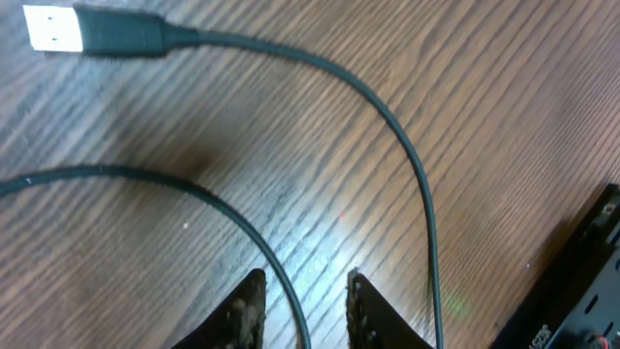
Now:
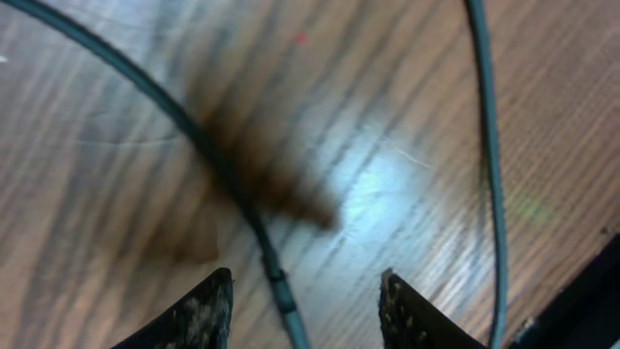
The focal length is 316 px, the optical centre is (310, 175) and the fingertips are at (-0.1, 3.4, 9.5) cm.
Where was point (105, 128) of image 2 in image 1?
[228, 263]
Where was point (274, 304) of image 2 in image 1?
out of view
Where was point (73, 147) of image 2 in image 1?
[206, 274]
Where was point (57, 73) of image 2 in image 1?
[214, 232]
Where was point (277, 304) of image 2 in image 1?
out of view
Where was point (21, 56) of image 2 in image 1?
[198, 224]
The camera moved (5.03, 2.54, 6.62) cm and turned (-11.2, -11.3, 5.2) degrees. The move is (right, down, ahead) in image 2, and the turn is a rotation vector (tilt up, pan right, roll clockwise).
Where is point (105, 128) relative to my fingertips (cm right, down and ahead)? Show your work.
Same point in image 1: (228, 263)
Lens distortion: small
With the camera's turn undone = (228, 263) rotated by (11.2, 11.3, -5.2) degrees = (299, 201)
Shift in x = 299 - 105 = 194 px
Pixels from centre = 299 - 310 = -11 px
Depth = (focal length * move right - pixels from centre * move ahead) / shift = (316 * 5.03 - (-11) * 6.62) / 194 = (1589.48 - (-72.82)) / 194 = 1662.3 / 194 = 8.6 cm
Right of the camera = (x - centre x) * depth / focal length = (105 - 310) * 8.6 / 316 = -5.6 cm
Down from the camera = (y - centre y) * depth / focal length = (128 - 175) * 8.6 / 316 = -1.3 cm
Offset = (right, down, depth) - fingertips = (-5.6, -1.3, 8.6) - (-0.1, 3.4, 9.5) = (-5.5, -4.7, -0.9) cm
Between the fingers? no
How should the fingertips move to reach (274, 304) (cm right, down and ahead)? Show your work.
Same point in image 1: out of view, so can't triangulate
Estimated depth ≈ 11.8 cm
Right of the camera = (x - centre x) * depth / focal length = (274 - 310) * 11.8 / 316 = -1.3 cm
Down from the camera = (y - centre y) * depth / focal length = (304 - 175) * 11.8 / 316 = 4.8 cm
Offset = (right, down, depth) - fingertips = (-1.3, 4.8, 11.8) - (-0.1, 3.4, 9.5) = (-1.2, 1.4, 2.3) cm
Between the fingers? no
